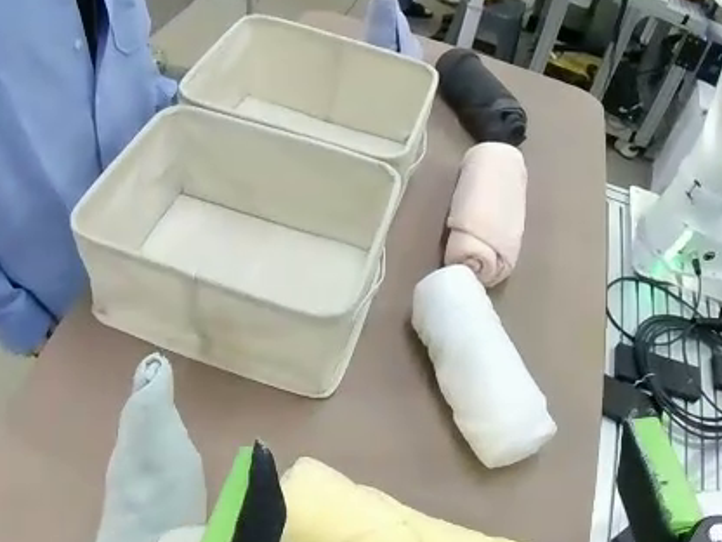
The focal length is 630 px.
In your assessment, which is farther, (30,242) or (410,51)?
(410,51)

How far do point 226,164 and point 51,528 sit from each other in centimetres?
44.3

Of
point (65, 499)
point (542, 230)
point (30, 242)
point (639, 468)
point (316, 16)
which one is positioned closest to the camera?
point (639, 468)

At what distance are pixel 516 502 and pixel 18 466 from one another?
0.489 metres

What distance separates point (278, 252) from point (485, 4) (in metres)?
2.140

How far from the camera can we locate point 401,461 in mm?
600

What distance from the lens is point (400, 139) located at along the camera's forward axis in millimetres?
895

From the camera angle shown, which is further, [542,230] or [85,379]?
[542,230]

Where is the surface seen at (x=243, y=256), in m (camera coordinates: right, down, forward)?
(-0.136, -0.017, 0.724)

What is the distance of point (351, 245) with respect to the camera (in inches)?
29.79

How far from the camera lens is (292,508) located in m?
0.479

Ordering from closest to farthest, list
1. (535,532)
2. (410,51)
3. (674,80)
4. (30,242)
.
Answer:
(535,532)
(30,242)
(410,51)
(674,80)

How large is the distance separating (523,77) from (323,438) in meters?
0.793

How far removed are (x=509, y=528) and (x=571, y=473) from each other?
9.9 centimetres

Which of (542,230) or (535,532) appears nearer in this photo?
(535,532)

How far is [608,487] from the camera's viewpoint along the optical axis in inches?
30.16

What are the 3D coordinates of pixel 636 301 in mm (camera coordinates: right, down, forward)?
(462, 52, 990)

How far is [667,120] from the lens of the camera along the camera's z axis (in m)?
2.497

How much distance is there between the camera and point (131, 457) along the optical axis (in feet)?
1.311

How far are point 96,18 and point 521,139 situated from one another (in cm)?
63.5

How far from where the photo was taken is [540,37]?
2369mm

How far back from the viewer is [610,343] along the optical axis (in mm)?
919

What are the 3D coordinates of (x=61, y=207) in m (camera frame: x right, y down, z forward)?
(-0.345, -0.072, 0.668)
